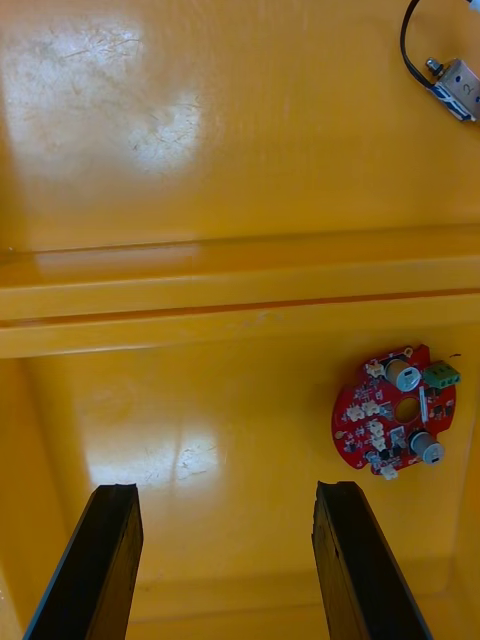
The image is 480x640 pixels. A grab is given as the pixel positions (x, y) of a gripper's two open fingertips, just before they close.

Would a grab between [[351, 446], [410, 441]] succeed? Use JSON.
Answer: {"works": false, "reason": "too_narrow"}

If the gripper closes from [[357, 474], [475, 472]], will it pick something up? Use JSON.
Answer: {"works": false, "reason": "slips"}

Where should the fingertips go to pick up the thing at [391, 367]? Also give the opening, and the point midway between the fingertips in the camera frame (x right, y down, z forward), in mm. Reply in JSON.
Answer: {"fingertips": [[320, 434], [442, 424]], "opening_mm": 85, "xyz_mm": [104, 82, 268]}

